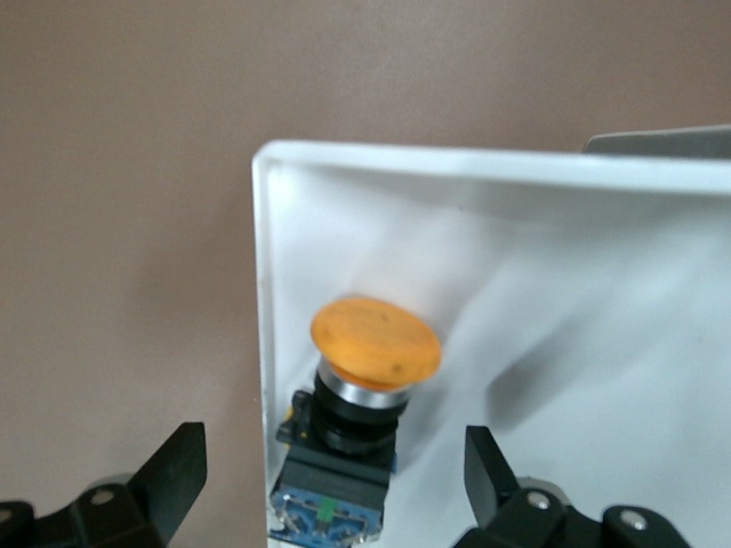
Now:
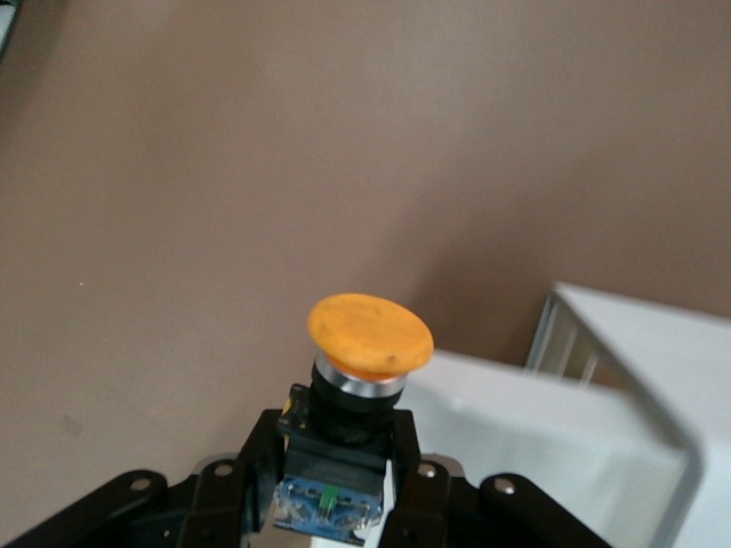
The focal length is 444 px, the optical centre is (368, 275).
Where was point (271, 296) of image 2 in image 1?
[199, 223]
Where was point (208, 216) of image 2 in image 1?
[91, 121]
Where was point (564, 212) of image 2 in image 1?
[594, 20]
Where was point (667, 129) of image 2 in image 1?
out of view
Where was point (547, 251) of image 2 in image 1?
[575, 86]
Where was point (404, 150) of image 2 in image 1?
out of view
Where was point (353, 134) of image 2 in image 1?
out of view
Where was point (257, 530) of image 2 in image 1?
on the gripper
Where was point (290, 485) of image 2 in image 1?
moved
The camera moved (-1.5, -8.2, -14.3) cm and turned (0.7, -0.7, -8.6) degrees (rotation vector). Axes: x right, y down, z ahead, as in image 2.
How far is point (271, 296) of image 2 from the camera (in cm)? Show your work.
Same point in image 1: (199, 223)
Lens distortion: small
Without the rotation = (199, 223) rotated by (-0.7, 0.7, 8.6) degrees = (215, 205)
Shift in y = 205 − 296 = -91 px
Pixels from centre = 205 − 275 = -70 px
Depth = (focal length × move down − pixels from centre × move ahead) / shift = (444 × (-8.2) − (-70) × (-14.3)) / (-91) = (-3640.8 − 1001) / (-91) = -4641.8 / (-91) = 51.0 cm
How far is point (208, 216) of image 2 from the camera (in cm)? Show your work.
Same point in image 1: (91, 121)
Lens distortion: small
Without the rotation = (91, 121) rotated by (-0.7, 0.7, 8.6) degrees = (125, 89)
Shift in y = 89 − 216 = -127 px
Pixels from centre = 89 − 275 = -186 px
Depth = (focal length × move down − pixels from centre × move ahead) / shift = (444 × (-8.2) − (-186) × (-14.3)) / (-127) = (-3640.8 − 2659.8) / (-127) = -6300.6 / (-127) = 49.6 cm
